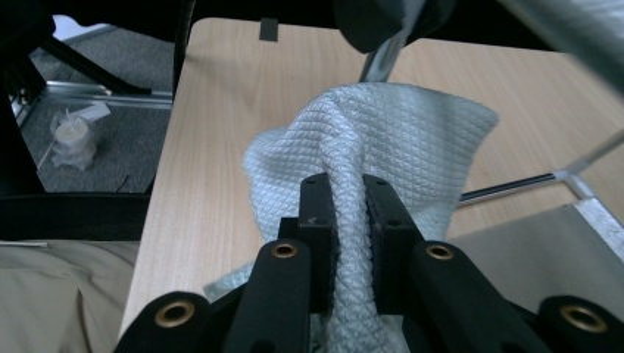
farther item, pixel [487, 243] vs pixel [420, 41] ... Pixel [420, 41]
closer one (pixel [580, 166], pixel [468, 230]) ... Pixel [468, 230]
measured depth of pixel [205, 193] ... 25 centimeters
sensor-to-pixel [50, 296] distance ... 25 centimeters
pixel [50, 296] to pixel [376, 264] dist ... 29 centimeters
